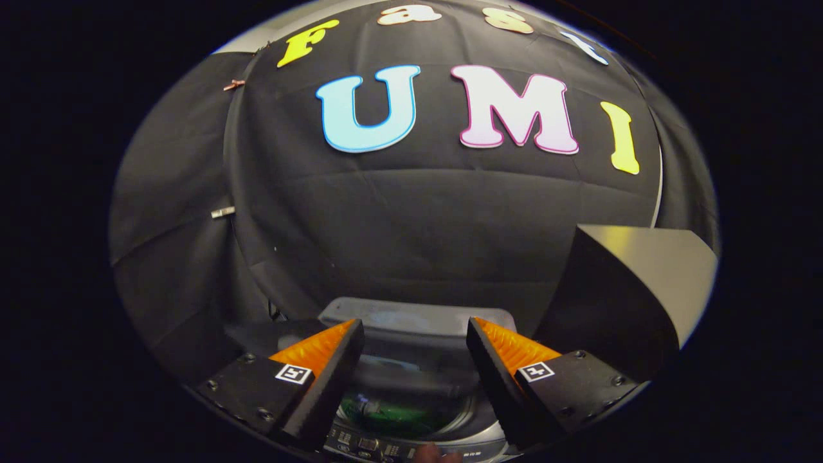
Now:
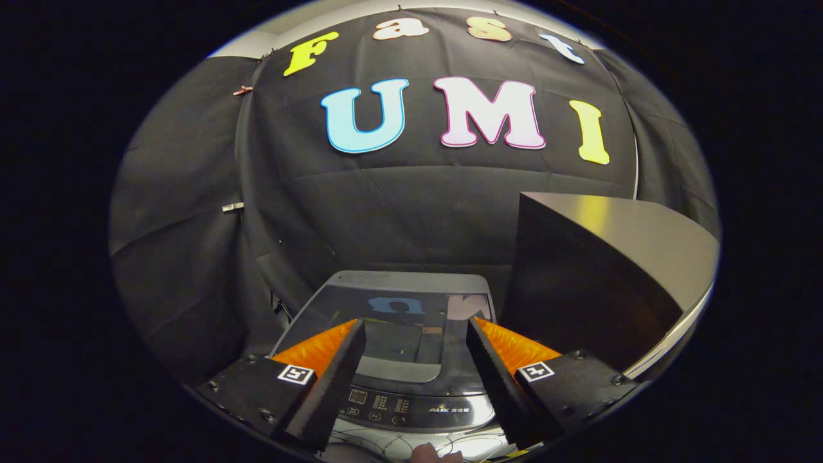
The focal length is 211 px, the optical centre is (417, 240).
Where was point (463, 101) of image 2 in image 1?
[487, 93]
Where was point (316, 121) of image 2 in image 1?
[310, 116]
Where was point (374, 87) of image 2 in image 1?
[379, 75]
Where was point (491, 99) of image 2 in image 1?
[519, 93]
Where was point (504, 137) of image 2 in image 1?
[534, 138]
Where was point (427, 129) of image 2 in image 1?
[443, 125]
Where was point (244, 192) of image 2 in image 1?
[235, 196]
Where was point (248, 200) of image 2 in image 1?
[239, 205]
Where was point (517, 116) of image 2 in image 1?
[548, 114]
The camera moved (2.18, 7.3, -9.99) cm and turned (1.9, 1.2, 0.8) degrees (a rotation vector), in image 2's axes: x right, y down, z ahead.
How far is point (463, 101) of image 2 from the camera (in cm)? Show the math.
In image 1: (487, 93)
Lens distortion: too large to triangulate
Estimated depth ≈ 52.2 cm
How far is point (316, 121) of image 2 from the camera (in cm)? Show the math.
In image 1: (310, 116)
Lens distortion: too large to triangulate
Estimated depth ≈ 59.5 cm
